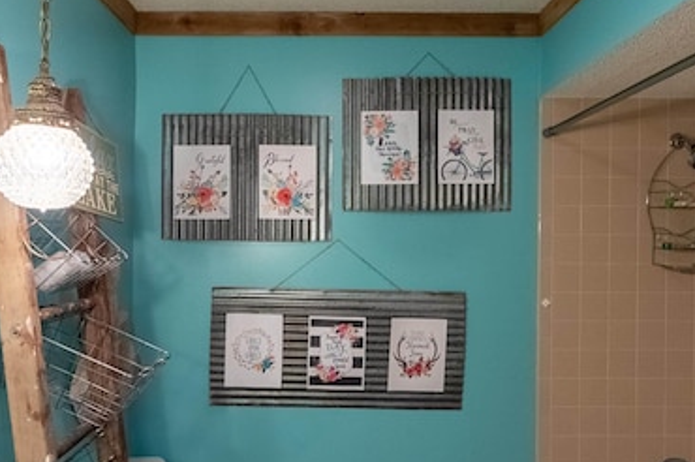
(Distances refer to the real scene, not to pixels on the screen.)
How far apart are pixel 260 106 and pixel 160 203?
0.57m

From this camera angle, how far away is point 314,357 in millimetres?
2038

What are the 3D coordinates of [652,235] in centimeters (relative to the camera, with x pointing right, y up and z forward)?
(122, -2, 209)

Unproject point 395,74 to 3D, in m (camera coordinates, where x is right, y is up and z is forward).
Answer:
(0.19, 0.63, 2.11)

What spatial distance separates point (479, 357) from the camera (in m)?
2.07

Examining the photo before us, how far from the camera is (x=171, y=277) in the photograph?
2.07 meters

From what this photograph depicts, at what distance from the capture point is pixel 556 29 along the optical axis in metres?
1.98

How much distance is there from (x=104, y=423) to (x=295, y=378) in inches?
31.2

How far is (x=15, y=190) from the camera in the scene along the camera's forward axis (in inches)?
38.4

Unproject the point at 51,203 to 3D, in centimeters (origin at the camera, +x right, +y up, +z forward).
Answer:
(-58, 5, 99)

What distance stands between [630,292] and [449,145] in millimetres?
931

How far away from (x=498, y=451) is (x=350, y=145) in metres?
1.38

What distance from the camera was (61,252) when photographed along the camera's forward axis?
1.39 meters

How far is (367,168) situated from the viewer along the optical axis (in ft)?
6.82

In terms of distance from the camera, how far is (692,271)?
82.1 inches

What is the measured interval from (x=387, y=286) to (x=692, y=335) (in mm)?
1233

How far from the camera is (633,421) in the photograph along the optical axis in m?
2.05

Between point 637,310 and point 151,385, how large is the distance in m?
1.99
